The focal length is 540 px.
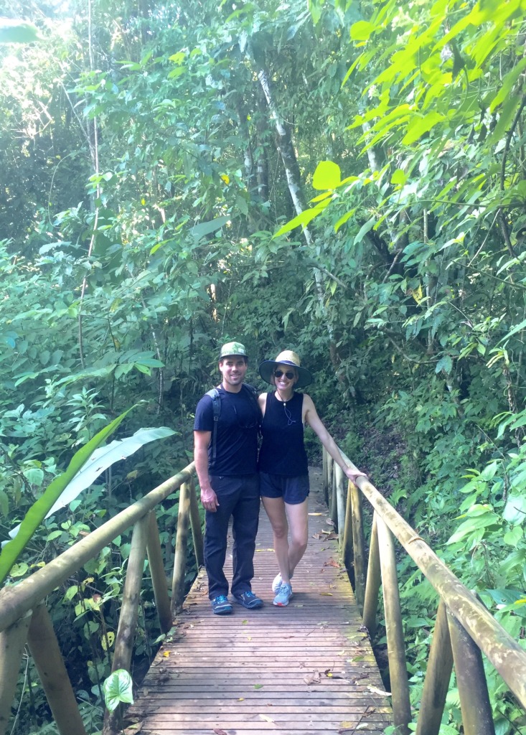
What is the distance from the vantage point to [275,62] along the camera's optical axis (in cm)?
851

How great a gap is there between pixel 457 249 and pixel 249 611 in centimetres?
338

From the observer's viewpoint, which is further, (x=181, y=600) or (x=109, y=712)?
(x=181, y=600)

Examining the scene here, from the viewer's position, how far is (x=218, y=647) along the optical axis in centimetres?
343

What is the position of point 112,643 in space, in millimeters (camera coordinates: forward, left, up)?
(4395, 1216, -2227)

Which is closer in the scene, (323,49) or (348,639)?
(348,639)

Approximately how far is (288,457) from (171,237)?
3.49m

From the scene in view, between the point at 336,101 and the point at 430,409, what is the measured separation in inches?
170

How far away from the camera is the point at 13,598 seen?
1662 mm

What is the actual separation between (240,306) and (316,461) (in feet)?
11.4

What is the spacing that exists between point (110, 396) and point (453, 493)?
394cm

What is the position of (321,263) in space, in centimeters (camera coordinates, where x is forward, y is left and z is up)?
(743, -80, 142)

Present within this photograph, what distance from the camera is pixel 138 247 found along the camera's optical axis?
6.12 meters

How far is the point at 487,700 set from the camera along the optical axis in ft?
5.41

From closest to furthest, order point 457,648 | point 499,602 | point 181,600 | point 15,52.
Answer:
1. point 457,648
2. point 499,602
3. point 181,600
4. point 15,52

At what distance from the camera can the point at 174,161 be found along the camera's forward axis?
6410mm

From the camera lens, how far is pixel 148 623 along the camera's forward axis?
563 cm

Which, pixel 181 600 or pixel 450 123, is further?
pixel 181 600

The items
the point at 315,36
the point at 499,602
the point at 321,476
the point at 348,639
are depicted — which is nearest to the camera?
the point at 499,602

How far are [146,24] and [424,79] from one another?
9.93m

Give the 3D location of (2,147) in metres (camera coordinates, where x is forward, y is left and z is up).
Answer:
(12.12, 5.80, 4.90)

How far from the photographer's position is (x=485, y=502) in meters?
3.44

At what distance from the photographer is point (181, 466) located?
693cm
